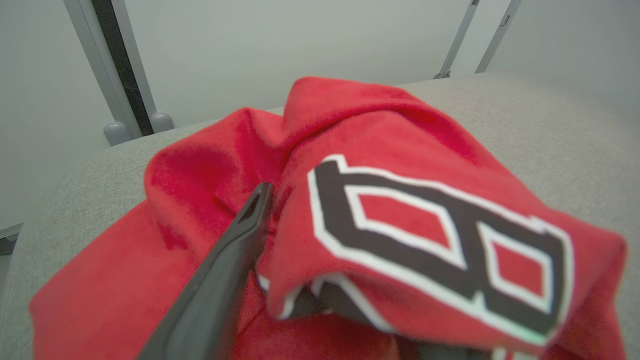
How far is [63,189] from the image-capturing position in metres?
0.215

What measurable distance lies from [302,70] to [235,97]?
182 millimetres

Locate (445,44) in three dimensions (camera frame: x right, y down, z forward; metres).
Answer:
(0.483, -0.508, 0.907)

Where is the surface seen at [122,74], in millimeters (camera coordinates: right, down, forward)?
(-339, -180, 409)

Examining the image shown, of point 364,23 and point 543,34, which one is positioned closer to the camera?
point 364,23

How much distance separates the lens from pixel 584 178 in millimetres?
257

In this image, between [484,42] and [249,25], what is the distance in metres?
0.890

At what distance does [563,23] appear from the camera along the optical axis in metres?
0.665

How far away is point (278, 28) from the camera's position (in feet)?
1.680

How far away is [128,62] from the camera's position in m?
0.400

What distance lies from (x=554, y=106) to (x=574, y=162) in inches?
8.50

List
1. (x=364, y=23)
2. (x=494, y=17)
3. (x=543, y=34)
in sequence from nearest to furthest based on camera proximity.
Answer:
(x=364, y=23) → (x=543, y=34) → (x=494, y=17)

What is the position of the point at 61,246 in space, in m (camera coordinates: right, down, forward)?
(-0.188, 0.051, 0.169)

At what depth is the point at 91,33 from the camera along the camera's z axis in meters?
0.349

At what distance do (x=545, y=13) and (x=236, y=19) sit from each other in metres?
0.911

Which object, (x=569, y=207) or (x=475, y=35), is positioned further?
(x=475, y=35)

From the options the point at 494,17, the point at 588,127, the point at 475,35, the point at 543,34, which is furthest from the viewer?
the point at 475,35

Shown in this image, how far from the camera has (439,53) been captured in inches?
36.31

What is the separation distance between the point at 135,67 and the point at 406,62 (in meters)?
0.782

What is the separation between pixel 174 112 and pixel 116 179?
328mm

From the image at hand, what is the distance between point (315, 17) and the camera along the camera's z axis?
54.4 centimetres

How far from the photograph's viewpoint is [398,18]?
2.267ft

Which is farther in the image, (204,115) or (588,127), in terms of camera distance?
(204,115)
